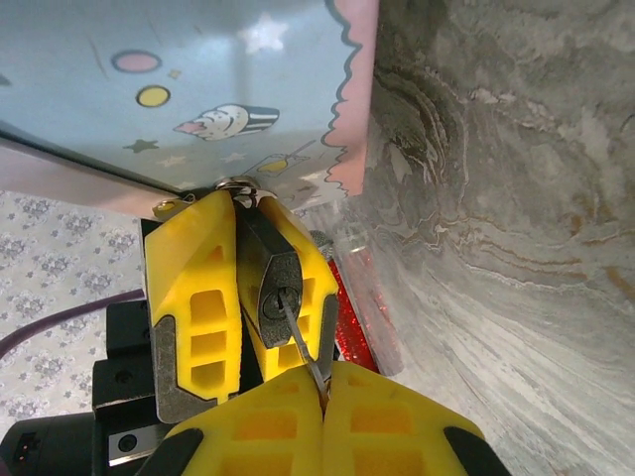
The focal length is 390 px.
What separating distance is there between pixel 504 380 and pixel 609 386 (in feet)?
0.19

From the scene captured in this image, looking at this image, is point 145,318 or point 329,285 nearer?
point 329,285

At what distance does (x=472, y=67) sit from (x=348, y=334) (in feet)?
1.58

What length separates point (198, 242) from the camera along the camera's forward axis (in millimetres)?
106

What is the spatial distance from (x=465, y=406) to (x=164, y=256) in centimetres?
17.6

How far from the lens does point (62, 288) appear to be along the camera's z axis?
71.8 centimetres

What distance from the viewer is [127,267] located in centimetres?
72.7

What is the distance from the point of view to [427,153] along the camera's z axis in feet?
0.46

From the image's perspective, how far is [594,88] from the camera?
6.6cm

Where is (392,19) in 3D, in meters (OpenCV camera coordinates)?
(0.025, -0.073, 0.128)

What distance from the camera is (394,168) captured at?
0.18 m

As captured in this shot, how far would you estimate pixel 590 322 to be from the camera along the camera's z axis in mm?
87

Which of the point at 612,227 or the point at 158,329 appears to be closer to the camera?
the point at 612,227

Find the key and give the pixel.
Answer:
[301, 344]

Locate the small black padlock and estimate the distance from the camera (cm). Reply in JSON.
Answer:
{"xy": [265, 281], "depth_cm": 10.3}

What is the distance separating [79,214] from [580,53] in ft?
2.73

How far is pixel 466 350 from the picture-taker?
17.3cm

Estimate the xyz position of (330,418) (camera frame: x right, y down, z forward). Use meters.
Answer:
(0.002, 0.031, 0.066)

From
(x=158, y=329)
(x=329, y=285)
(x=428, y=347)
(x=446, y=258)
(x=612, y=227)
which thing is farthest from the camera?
(x=428, y=347)

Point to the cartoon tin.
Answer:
(179, 79)
